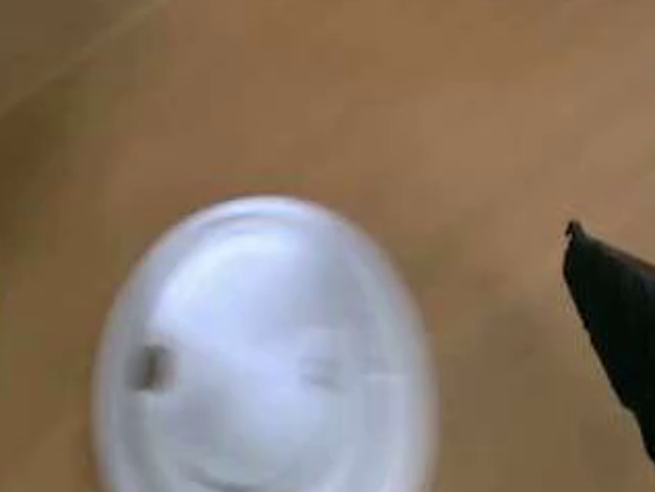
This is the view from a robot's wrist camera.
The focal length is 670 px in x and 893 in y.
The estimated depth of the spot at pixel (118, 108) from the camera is 24.4 cm.
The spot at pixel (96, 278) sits 22.4 cm from the camera.
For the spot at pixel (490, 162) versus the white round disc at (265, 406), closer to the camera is the white round disc at (265, 406).
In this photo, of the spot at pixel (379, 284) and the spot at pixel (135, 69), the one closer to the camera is the spot at pixel (379, 284).
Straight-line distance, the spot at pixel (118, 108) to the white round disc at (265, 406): 10.4 cm.
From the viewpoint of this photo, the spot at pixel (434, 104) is 24.4 cm away.
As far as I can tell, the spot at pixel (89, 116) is 24.2 cm from the camera.
